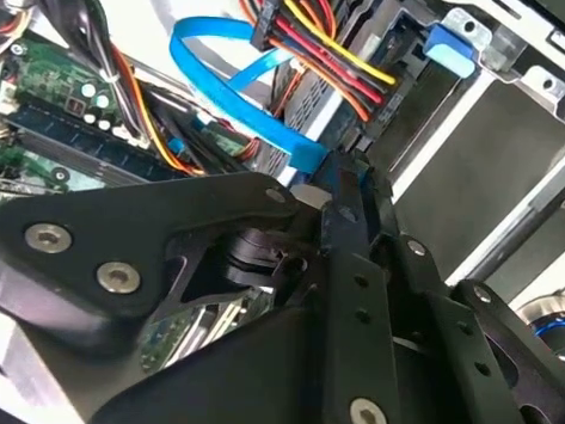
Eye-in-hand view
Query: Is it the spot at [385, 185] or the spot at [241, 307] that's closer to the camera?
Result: the spot at [385, 185]
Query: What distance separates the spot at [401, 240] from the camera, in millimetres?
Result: 124 mm
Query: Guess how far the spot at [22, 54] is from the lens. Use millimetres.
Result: 288 mm
